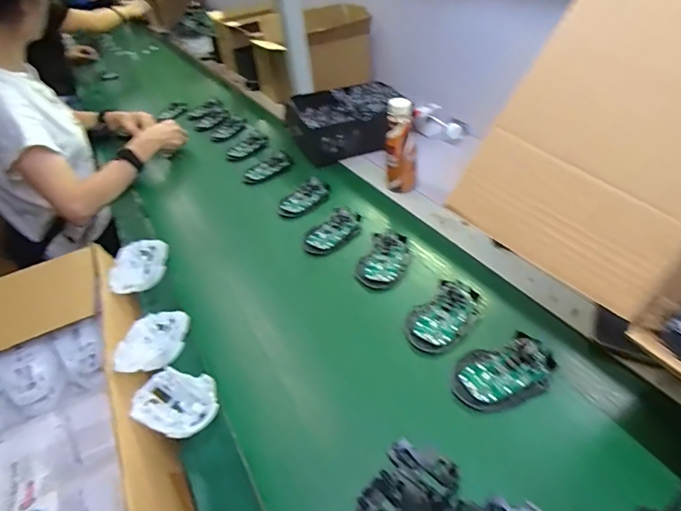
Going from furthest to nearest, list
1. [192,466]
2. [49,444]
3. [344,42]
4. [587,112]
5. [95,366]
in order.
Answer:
[344,42], [95,366], [49,444], [192,466], [587,112]

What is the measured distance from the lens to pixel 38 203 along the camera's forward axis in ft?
3.120

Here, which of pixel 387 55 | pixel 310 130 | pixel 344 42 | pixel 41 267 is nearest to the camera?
pixel 41 267

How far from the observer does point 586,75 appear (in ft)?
1.217

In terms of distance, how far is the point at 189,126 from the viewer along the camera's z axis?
116.7cm

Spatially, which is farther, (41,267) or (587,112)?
(41,267)

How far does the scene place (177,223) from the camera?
0.831m

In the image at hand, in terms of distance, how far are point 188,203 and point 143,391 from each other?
0.475 m

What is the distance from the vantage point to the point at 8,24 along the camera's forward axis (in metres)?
0.851

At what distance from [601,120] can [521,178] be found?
0.078m

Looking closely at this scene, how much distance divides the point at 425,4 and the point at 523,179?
2.712 ft

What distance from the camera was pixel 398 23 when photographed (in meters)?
1.073

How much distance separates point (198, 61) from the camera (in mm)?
1731

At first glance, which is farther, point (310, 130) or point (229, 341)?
point (310, 130)

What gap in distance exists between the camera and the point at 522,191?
0.404 meters

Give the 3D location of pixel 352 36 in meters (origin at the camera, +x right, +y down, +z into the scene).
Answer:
(0.028, -0.528, 1.028)

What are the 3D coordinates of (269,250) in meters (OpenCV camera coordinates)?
(-0.117, -0.010, 0.713)

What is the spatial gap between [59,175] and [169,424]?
61.1 cm

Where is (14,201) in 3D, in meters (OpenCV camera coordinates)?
(-0.719, -0.120, 0.949)

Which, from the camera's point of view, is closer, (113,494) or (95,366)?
(113,494)

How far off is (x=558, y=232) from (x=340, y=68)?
780mm

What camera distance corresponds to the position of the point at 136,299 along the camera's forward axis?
646 millimetres

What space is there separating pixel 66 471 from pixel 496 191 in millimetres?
554
